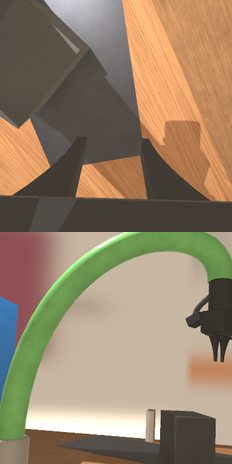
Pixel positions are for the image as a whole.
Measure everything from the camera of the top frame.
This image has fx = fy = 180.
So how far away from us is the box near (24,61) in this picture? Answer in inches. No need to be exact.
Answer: 8 inches
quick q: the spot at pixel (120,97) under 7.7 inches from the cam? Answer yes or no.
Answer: No
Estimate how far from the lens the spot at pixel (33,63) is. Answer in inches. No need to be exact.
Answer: 8 inches
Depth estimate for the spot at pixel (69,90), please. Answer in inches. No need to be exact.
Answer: 12 inches
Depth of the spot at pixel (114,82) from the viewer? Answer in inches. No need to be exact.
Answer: 12 inches
